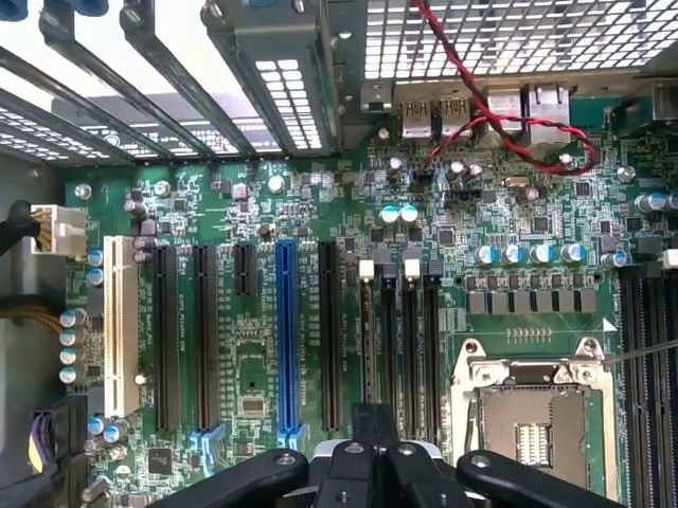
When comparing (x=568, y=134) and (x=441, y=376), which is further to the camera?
(x=441, y=376)

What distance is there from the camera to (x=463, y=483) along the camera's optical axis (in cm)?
8.8

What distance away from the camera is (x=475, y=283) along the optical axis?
20.3 centimetres

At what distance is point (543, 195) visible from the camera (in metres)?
0.202

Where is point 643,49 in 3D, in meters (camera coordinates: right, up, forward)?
(0.113, 0.078, 0.152)

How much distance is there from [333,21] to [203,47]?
0.043 m

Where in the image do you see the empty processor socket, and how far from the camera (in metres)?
(535, 418), 0.198 metres

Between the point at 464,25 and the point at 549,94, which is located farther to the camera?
the point at 549,94

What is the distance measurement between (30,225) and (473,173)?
0.629ft

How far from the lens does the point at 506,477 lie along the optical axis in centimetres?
8.4

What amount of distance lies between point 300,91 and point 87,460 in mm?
208

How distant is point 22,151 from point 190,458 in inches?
6.51

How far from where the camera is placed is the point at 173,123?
6.35 inches

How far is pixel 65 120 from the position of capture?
156 mm

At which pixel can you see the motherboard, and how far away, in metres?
[253, 319], 0.209 metres

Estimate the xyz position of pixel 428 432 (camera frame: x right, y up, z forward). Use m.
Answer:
(0.043, -0.084, 0.200)

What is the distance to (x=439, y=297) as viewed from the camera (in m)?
0.204

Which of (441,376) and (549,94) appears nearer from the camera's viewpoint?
(549,94)

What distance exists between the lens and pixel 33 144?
17.9 cm
